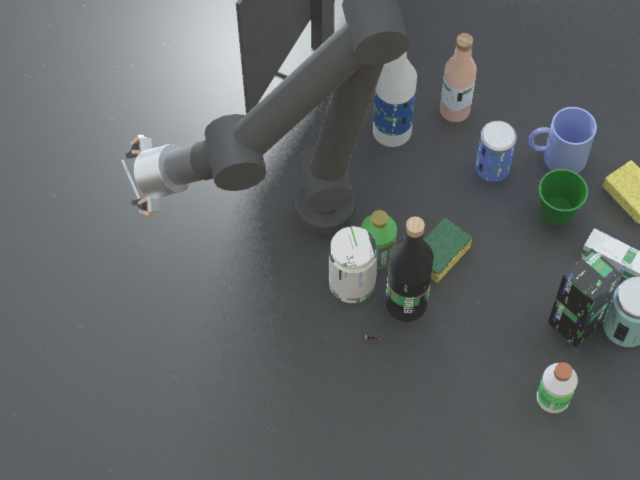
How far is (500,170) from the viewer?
105.87 inches

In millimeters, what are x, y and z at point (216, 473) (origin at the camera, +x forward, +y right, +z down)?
(2460, -179, 404)

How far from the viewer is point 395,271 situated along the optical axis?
2440 mm

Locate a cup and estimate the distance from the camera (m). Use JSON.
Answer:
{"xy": [561, 196], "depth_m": 2.705}

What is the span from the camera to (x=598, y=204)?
8.875ft

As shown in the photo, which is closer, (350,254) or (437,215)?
(350,254)

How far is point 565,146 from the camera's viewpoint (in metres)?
2.648

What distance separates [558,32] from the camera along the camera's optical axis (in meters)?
2.893

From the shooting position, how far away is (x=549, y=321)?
8.465 ft

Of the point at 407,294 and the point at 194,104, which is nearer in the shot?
the point at 407,294

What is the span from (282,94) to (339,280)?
42.6 centimetres

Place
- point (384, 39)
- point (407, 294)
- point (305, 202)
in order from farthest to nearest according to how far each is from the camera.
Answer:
point (305, 202) → point (407, 294) → point (384, 39)

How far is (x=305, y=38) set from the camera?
2877mm

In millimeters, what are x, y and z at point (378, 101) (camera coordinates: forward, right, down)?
(2657, 109, -259)

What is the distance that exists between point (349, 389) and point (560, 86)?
773 mm

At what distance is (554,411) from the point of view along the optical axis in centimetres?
250.2

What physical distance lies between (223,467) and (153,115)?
0.742 meters

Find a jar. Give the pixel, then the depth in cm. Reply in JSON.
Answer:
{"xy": [352, 264], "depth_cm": 248.2}

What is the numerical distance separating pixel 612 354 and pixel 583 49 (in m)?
0.668
